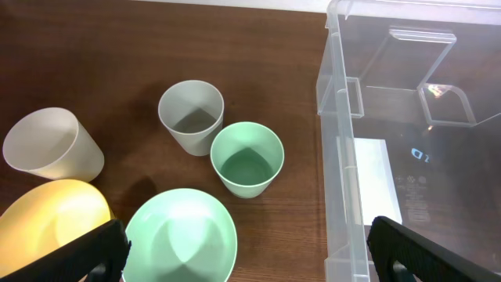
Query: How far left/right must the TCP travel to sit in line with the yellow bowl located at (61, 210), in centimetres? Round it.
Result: About 23 cm to the left.
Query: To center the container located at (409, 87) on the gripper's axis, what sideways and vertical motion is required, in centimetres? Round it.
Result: Move the gripper 26 cm to the right and 3 cm down.
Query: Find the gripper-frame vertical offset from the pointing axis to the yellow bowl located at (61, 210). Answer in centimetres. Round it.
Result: Shift 14 cm down.
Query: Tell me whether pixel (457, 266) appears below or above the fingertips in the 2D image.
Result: In the 2D image, pixel (457, 266) is below the fingertips.
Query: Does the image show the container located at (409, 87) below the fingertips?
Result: No.
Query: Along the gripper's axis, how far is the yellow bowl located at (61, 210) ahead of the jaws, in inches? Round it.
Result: It's 7 in.
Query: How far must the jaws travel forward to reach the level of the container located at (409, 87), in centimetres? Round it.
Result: That'd be 34 cm.
